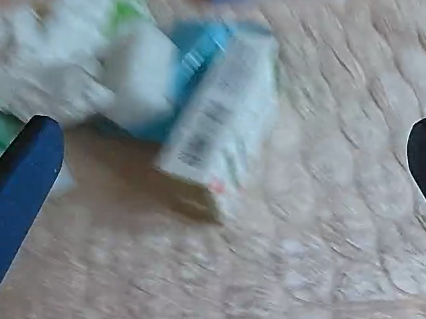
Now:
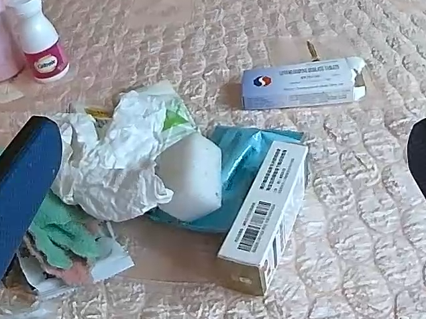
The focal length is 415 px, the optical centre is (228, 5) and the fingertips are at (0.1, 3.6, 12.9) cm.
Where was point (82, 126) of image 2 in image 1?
[17, 17]
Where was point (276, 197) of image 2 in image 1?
[233, 99]
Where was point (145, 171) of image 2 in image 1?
[82, 67]
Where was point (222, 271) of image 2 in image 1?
[164, 188]
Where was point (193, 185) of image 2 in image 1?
[140, 86]
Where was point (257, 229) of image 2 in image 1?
[205, 137]
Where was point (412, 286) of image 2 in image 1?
[401, 220]
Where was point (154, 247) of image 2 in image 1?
[101, 163]
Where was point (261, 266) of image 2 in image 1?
[207, 184]
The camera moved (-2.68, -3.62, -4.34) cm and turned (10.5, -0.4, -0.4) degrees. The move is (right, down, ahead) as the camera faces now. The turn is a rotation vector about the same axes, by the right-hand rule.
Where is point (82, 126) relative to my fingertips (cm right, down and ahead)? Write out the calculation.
Match in image 1: (17, 17)
Lens distortion: too large to triangulate
Depth by eye ~ 29.5 cm
Right of the camera ~ -11.2 cm
Down from the camera ~ 9.3 cm
From the fingertips = (right, down, depth) - fingertips = (-11.2, 9.3, 29.5) - (0.1, 3.6, 12.9) = (-11.3, 5.7, 16.6) cm
Between the fingers? no
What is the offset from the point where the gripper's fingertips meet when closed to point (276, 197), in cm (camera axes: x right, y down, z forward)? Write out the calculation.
Match in image 1: (233, 99)
Lens distortion: too large to triangulate
Depth by eye ~ 25.8 cm
Right of the camera ~ 3.2 cm
Down from the camera ~ 13.0 cm
From the fingertips = (right, down, depth) - fingertips = (3.2, 13.0, 25.8) - (0.1, 3.6, 12.9) = (3.1, 9.4, 12.9) cm
Between the fingers? no
